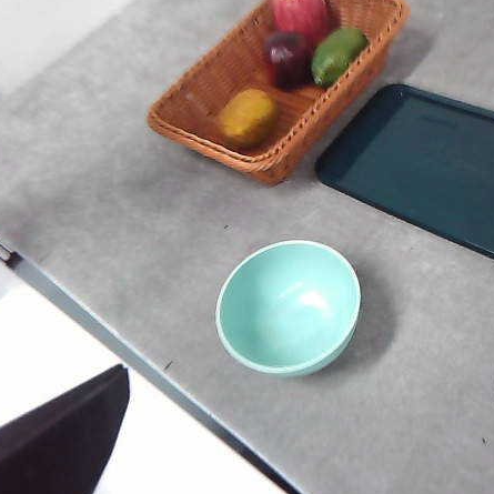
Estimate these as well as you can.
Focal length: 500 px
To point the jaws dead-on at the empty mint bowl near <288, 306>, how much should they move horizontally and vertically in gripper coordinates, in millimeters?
left 23 mm / down 132 mm
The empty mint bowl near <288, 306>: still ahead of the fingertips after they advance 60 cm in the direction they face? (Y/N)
N
